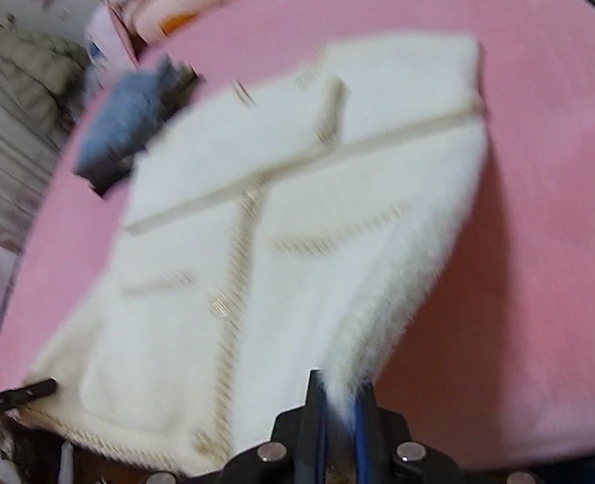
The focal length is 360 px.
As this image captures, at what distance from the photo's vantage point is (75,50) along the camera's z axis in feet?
5.655

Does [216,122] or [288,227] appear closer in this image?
[288,227]

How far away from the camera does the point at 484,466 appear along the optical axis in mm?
178

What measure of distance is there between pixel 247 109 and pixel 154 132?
221 millimetres

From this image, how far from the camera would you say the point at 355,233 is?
305 millimetres

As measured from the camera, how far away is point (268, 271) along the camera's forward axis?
0.333 meters

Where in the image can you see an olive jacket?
(30, 56)

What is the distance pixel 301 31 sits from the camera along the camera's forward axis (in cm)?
65.8

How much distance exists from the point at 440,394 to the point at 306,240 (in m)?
0.180

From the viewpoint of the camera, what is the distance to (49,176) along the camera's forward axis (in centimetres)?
193.3

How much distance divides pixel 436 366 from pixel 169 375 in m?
0.259

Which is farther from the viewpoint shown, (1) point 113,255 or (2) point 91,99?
(2) point 91,99

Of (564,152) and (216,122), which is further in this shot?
(216,122)

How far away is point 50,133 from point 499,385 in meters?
2.650

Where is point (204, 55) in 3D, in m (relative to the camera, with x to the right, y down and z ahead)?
(-0.270, -0.523, 0.891)

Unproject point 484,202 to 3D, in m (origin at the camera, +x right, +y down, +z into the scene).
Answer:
(0.151, -0.036, 0.266)

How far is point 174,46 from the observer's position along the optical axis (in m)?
1.176

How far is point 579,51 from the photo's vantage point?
302mm
